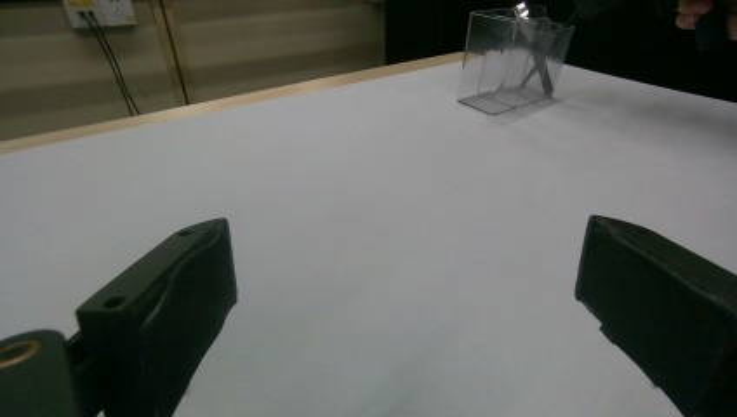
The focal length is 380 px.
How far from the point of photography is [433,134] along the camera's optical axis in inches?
15.35

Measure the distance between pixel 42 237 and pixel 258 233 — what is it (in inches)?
5.49

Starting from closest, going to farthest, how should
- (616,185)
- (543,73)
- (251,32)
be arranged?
(616,185)
(543,73)
(251,32)

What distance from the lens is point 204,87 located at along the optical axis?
1.42 m

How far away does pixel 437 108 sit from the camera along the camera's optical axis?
450 mm

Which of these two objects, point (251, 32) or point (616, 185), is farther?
point (251, 32)

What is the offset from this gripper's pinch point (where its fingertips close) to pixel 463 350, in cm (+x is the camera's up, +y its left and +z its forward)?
(-6.3, -3.7, 7.3)

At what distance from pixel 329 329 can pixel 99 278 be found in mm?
140

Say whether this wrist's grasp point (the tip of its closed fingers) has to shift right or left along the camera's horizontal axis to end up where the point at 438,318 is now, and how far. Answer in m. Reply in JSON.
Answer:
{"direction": "right", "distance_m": 0.028}

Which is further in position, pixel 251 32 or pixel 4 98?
pixel 251 32

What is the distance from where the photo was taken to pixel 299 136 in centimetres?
37.8

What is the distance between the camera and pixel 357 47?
1.74 m

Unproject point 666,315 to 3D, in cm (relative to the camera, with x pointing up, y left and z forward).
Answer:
(-2.1, -5.8, 7.3)

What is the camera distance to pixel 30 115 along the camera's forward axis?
111.0 centimetres

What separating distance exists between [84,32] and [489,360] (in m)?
1.42

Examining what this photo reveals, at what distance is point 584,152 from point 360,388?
1.060 ft

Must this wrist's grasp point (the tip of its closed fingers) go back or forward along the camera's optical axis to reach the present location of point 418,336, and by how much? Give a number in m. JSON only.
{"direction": "forward", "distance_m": 0.079}

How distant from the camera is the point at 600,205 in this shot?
0.963ft

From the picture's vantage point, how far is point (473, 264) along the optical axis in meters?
0.24

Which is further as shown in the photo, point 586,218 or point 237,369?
point 586,218

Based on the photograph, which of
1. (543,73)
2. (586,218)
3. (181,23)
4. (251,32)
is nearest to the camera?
(586,218)

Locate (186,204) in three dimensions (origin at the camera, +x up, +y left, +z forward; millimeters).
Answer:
(4, 135, 279)

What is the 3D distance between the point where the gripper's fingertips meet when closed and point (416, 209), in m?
0.17

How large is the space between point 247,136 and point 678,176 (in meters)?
0.40

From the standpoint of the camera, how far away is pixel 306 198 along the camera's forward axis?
0.29 m

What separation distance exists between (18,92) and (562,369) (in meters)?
1.47

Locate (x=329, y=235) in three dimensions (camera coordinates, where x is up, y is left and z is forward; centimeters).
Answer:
(-1.8, 2.7, 25.6)
